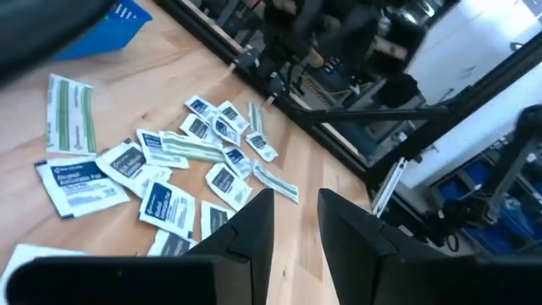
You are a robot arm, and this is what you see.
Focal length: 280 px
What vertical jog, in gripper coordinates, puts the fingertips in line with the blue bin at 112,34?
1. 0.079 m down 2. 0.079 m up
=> 2
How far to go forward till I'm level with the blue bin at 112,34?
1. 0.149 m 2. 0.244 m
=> 2
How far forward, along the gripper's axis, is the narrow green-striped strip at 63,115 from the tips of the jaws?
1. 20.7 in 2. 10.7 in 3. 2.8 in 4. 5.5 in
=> 4
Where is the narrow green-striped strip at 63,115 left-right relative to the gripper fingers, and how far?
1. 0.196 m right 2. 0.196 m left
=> 2
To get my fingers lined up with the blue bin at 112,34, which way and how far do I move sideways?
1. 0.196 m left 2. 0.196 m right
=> 1
